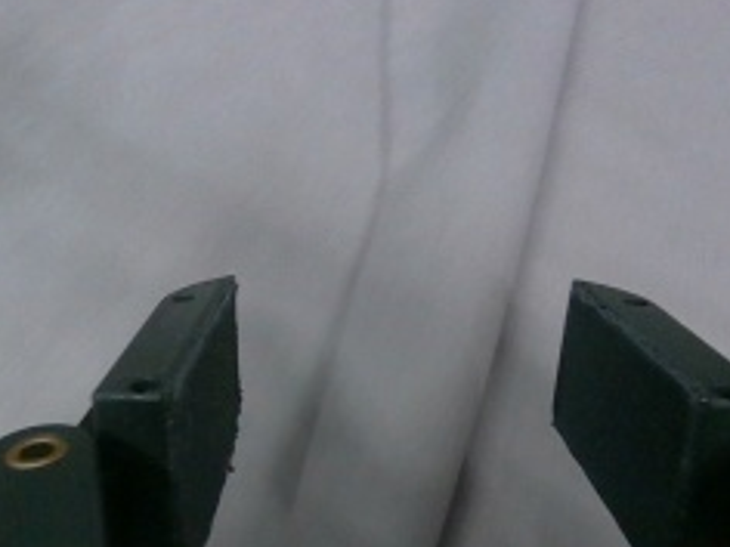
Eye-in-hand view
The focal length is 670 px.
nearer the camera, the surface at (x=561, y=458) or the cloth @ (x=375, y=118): The surface at (x=561, y=458)
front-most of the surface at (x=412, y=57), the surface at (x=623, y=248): The surface at (x=623, y=248)
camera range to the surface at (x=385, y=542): 0.10 metres
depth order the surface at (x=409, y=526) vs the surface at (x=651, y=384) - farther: The surface at (x=409, y=526)
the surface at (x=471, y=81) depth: 0.17 metres
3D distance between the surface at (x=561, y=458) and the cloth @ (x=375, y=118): 0.09 metres
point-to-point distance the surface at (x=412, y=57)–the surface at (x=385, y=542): 0.12 metres
